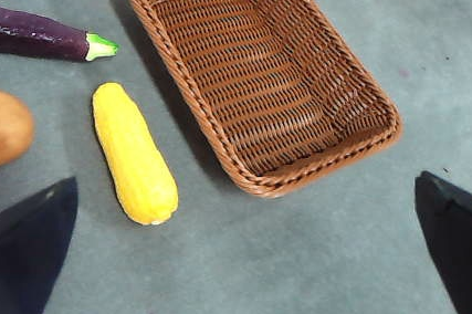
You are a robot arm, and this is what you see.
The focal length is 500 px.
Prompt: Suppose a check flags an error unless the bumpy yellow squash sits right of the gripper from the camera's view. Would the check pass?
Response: no

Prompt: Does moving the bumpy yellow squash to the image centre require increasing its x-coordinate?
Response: yes

